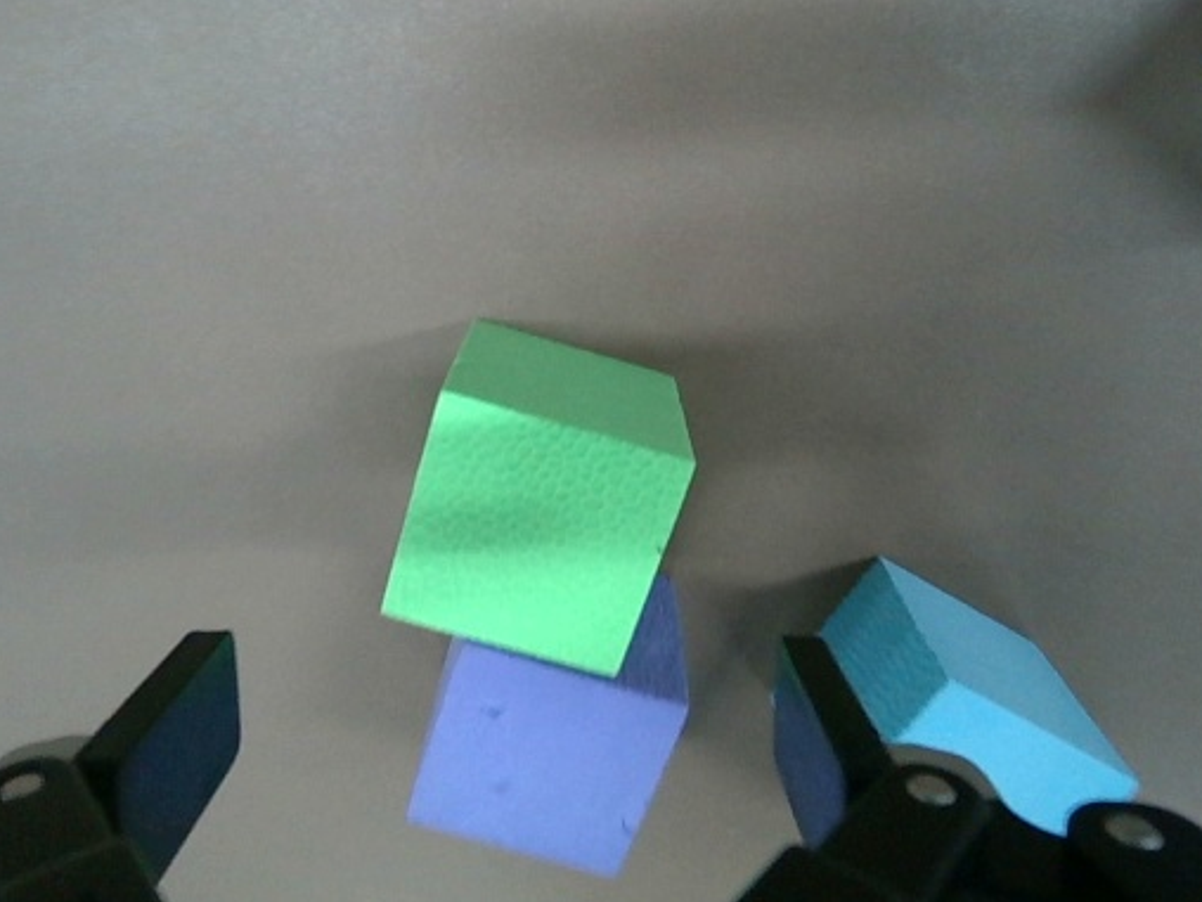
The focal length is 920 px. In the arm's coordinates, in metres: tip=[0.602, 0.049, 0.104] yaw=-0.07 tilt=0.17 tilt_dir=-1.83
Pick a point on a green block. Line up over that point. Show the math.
Green block: pixel (547, 495)
Spot straight below the gripper: (526, 558)
Gap right in the image: about 0.006 m
Gap up in the image: about 0.016 m
Image right, in the arm's axes = (cos(yaw), sin(yaw)) = (cos(-0.07), sin(-0.07)) = (0.998, -0.070)
Image up, in the arm's axes = (-sin(yaw), cos(yaw)) = (0.070, 0.998)
Move = gap right * image right + gap up * image up = 0.006 * (0.998, -0.070) + 0.016 * (0.070, 0.998) = (0.007, 0.016) m
Goal = tip + move = (0.602, 0.049) + (0.007, 0.016) = (0.609, 0.065) m
Length of the move = sqrt(0.007^2 + 0.016^2) = 0.017 m
Lined up to begin with (within 0.02 m)? 0.017 < 0.02, so yes
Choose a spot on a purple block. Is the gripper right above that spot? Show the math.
Purple block: pixel (557, 751)
Spot straight below the gripper: (526, 558)
Gap right in the image: about 0.006 m
Gap up in the image: about -0.058 m
Image right, in the arm's axes = (cos(yaw), sin(yaw)) = (cos(-0.07), sin(-0.07)) = (0.998, -0.070)
Image up, in the arm's axes = (-sin(yaw), cos(yaw)) = (0.070, 0.998)
Move = gap right * image right + gap up * image up = 0.006 * (0.998, -0.070) + (-0.058) * (0.070, 0.998) = (0.002, -0.058) m
Goal = tip + move = (0.602, 0.049) + (0.002, -0.058) = (0.604, -0.009) m
Length of the move = sqrt(0.002^2 + (-0.058)^2) = 0.058 m
Lined up (within 0.02 m)? 0.058 >= 0.02, so no
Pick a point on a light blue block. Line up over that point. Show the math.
Light blue block: pixel (961, 680)
Spot straight below the gripper: (526, 558)
Gap right in the image: about 0.108 m
Gap up in the image: about -0.038 m
Image right, in the arm's axes = (cos(yaw), sin(yaw)) = (cos(-0.07), sin(-0.07)) = (0.998, -0.070)
Image up, in the arm's axes = (-sin(yaw), cos(yaw)) = (0.070, 0.998)
Move = gap right * image right + gap up * image up = 0.108 * (0.998, -0.070) + (-0.038) * (0.070, 0.998) = (0.105, -0.045) m
Goal = tip + move = (0.602, 0.049) + (0.105, -0.045) = (0.707, 0.004) m
Length of the move = sqrt(0.105^2 + (-0.045)^2) = 0.114 m
Lined up to begin with (within 0.02 m)? 0.114 >= 0.02, so no
